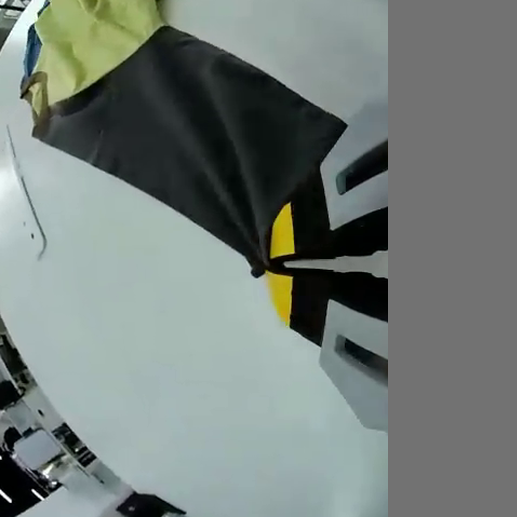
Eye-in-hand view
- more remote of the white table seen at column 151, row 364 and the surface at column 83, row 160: the white table seen at column 151, row 364
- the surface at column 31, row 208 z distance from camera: 27cm
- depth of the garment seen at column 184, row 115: 14cm
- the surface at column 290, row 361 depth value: 17cm
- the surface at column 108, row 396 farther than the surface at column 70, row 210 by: 9cm
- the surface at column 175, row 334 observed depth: 20cm
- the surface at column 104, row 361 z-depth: 28cm
